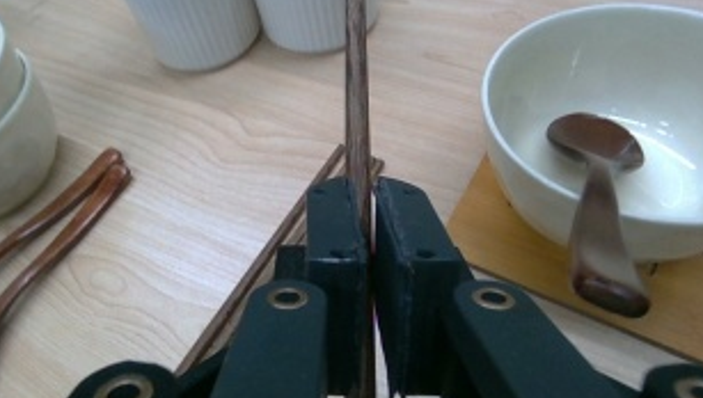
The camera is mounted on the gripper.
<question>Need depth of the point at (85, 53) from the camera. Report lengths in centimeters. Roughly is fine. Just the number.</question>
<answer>39</answer>
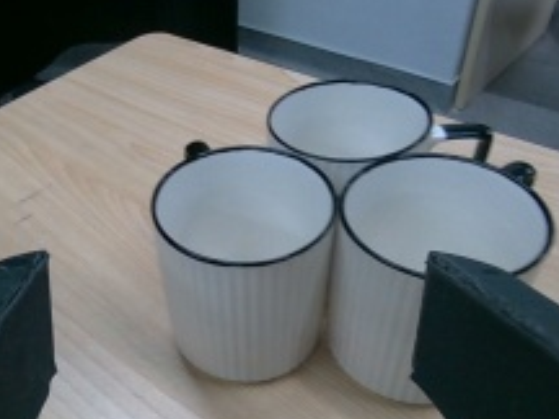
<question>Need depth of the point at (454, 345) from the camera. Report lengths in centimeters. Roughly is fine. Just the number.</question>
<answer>9</answer>
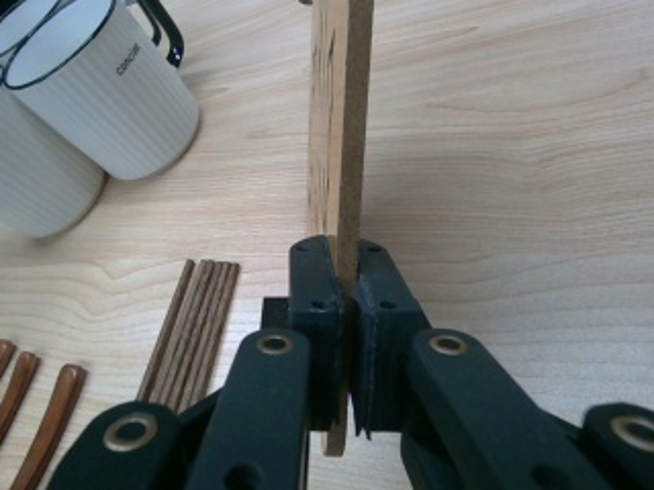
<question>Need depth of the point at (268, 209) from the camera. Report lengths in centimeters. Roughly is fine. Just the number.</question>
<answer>25</answer>
